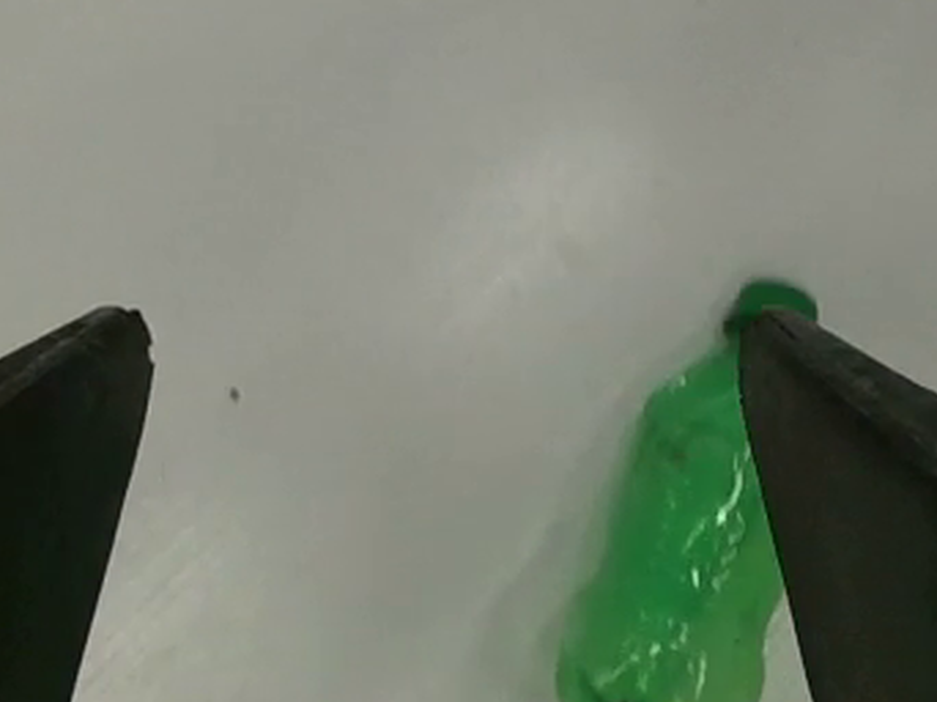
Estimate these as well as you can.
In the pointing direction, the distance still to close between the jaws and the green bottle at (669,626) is 17mm.
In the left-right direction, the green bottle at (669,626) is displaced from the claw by 59mm to the right.
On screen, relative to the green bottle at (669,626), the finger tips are higher.
